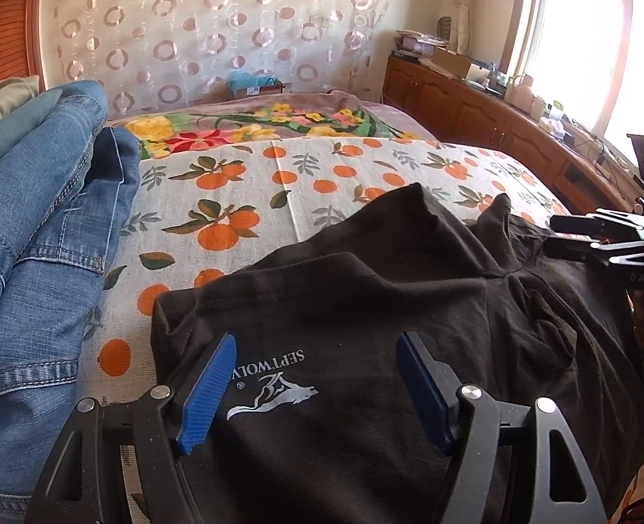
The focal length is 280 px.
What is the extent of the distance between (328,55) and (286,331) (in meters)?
2.001

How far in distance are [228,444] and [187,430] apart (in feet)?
0.125

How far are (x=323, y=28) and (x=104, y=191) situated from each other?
193.6cm

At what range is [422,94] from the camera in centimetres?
153.5

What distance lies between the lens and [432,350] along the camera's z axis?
0.123 meters

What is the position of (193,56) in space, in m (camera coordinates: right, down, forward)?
(-0.775, -1.264, 1.227)

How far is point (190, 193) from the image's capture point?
192 mm

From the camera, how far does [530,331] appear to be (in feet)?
0.429

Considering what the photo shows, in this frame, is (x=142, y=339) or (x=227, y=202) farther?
(x=227, y=202)

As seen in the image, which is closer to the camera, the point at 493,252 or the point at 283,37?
the point at 493,252

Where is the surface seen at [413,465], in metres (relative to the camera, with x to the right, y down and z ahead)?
(0.037, 0.081, 0.086)

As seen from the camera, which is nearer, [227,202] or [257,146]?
[227,202]

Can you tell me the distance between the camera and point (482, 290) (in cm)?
14.8

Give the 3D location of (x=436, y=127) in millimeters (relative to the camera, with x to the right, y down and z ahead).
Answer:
(732, -855, 1524)

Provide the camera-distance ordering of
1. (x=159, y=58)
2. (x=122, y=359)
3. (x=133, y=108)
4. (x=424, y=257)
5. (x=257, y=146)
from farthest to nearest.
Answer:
1. (x=133, y=108)
2. (x=159, y=58)
3. (x=257, y=146)
4. (x=424, y=257)
5. (x=122, y=359)

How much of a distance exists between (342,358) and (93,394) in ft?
0.412

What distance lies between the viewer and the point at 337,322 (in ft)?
0.426

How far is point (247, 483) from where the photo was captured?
0.257 ft

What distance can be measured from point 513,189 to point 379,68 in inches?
77.68

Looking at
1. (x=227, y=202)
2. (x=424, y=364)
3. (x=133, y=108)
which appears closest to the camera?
(x=424, y=364)

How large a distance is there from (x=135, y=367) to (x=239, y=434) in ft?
0.202

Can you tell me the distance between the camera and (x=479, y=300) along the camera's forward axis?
0.469ft

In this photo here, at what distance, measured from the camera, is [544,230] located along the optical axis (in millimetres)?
229
